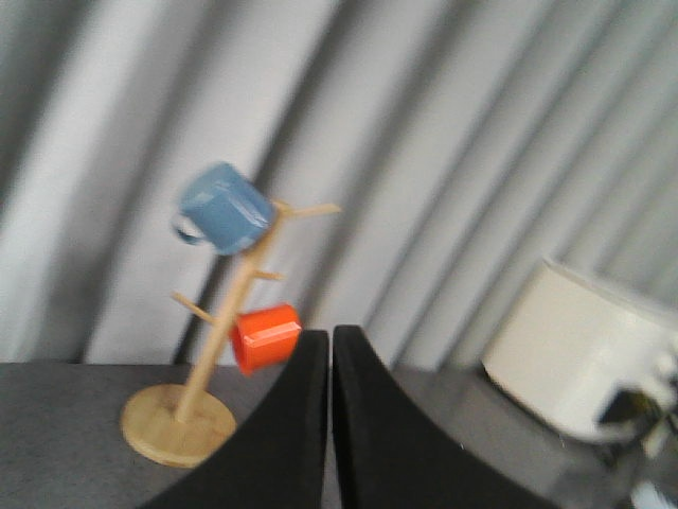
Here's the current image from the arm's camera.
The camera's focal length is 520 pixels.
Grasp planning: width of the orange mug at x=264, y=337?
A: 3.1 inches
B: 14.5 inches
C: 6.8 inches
A
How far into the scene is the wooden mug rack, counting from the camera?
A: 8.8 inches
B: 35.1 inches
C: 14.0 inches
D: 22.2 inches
D
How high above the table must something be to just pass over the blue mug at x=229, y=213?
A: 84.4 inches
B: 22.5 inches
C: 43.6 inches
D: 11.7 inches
D
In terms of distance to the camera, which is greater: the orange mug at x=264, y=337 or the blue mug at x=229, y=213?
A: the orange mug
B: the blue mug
A
